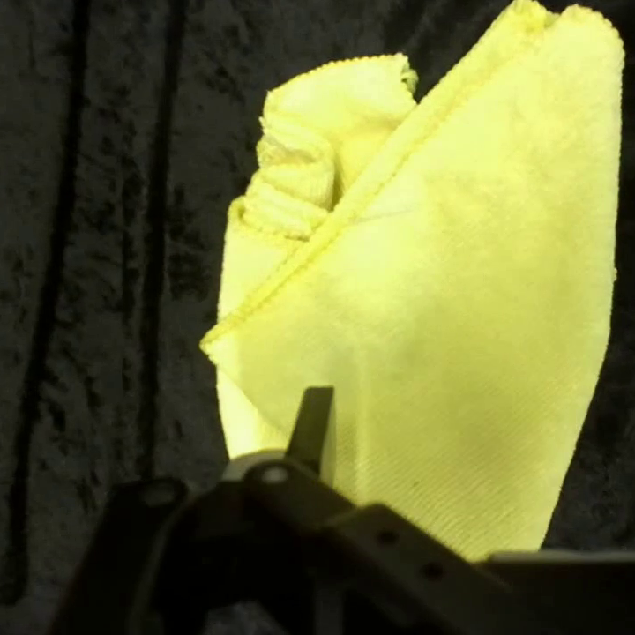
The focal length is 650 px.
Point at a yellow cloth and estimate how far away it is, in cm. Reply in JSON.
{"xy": [418, 274], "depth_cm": 18.7}
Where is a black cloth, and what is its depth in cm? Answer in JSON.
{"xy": [50, 130], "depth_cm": 23.3}
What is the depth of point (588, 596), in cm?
8.8
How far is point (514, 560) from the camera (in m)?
0.097
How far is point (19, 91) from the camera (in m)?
0.229
